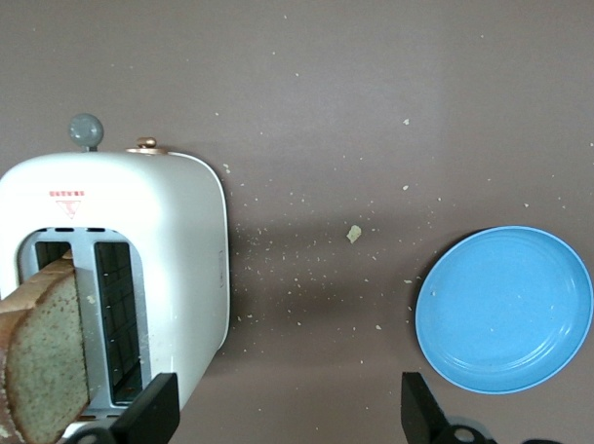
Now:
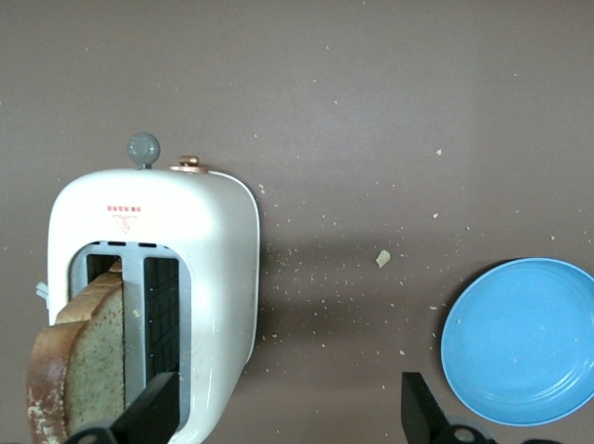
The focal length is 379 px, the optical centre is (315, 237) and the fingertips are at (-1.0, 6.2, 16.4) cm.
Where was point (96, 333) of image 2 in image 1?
[43, 321]
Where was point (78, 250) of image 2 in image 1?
[25, 238]
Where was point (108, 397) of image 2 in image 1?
[66, 384]
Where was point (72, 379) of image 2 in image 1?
[16, 368]
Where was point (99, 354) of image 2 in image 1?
[49, 342]
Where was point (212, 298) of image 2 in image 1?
[167, 281]
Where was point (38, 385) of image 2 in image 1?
out of view
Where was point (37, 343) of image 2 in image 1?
out of view
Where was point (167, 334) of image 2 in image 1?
[132, 318]
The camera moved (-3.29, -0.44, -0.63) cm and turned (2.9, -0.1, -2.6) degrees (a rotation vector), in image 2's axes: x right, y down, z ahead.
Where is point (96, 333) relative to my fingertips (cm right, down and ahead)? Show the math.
In image 1: (43, 321)
Lens distortion: small
Without the rotation = (43, 321) rotated by (-2.9, 0.1, 2.6) degrees = (37, 329)
Disparity in x = 37 - 96 = -59 px
Pixels from centre = 37 - 315 = -278 px
Depth = (focal length * move right - pixels from centre * move ahead) / disparity = (379 * (-3.29) - (-278) * (-0.63)) / (-59) = (-1246.91 - 175.14) / (-59) = -1422.05 / (-59) = 24.1 cm
Right of the camera: about -14.1 cm
Down from the camera: about 6.2 cm
From the fingertips = (right, down, depth) - fingertips = (-14.1, 6.2, 24.1) - (-1.0, 6.2, 16.4) = (-13.1, 0.0, 7.7) cm
Would the fingertips close on that exact spot? no
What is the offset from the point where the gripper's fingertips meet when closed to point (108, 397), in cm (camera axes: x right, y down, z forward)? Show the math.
In image 1: (66, 384)
Lens distortion: small
Without the rotation = (66, 384) rotated by (-2.9, 0.1, 2.6) degrees = (55, 395)
Disparity in x = 55 - 108 = -53 px
Pixels from centre = 55 - 315 = -260 px
Depth = (focal length * move right - pixels from centre * move ahead) / disparity = (379 * (-3.29) - (-260) * (-0.63)) / (-53) = (-1246.91 - 163.8) / (-53) = -1410.71 / (-53) = 26.6 cm
Right of the camera: about -14.7 cm
Down from the camera: about 11.4 cm
From the fingertips = (right, down, depth) - fingertips = (-14.7, 11.4, 26.6) - (-1.0, 6.2, 16.4) = (-13.7, 5.2, 10.2) cm
Would the fingertips close on that exact spot? no
